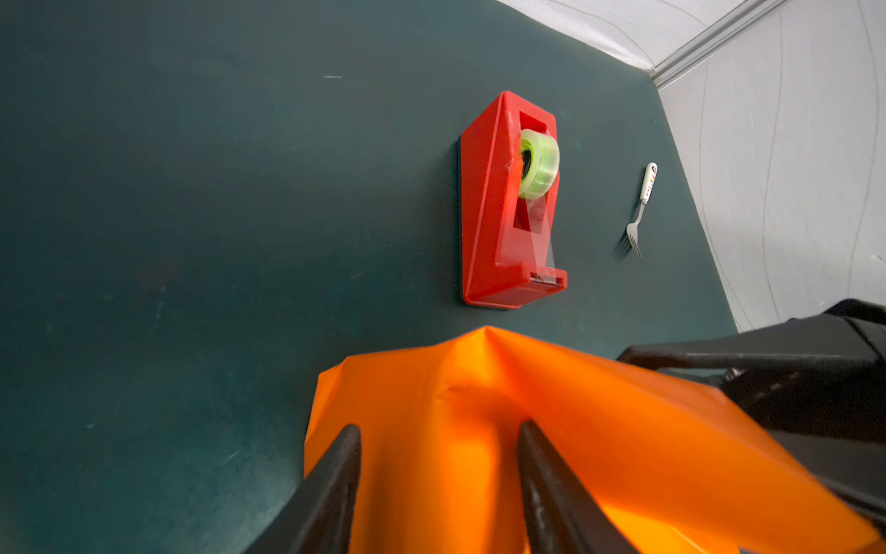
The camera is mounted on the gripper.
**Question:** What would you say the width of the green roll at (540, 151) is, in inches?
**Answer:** I'd put it at 1.0 in.

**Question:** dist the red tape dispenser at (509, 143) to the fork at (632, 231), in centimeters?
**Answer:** That's roughly 27.1 cm.

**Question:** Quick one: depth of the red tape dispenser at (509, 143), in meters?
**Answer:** Around 0.231 m.

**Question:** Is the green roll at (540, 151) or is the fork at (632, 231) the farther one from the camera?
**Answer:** The fork, by depth.

